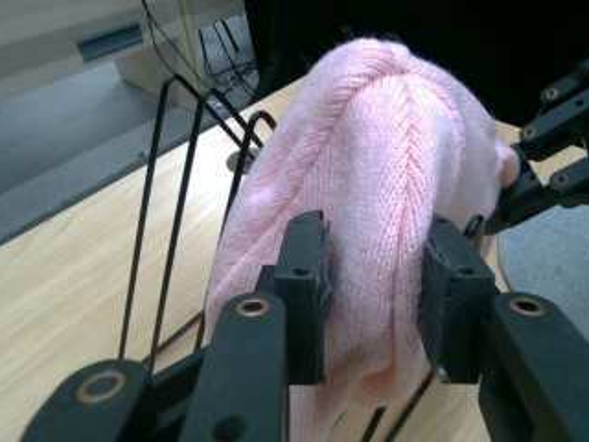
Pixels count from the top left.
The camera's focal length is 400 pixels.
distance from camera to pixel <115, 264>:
13.7 inches
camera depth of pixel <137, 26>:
52.7 inches
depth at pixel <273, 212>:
4.8 inches
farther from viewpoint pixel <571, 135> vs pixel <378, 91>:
pixel <571, 135>
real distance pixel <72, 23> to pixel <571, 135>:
54.1 inches
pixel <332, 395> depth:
3.8 inches
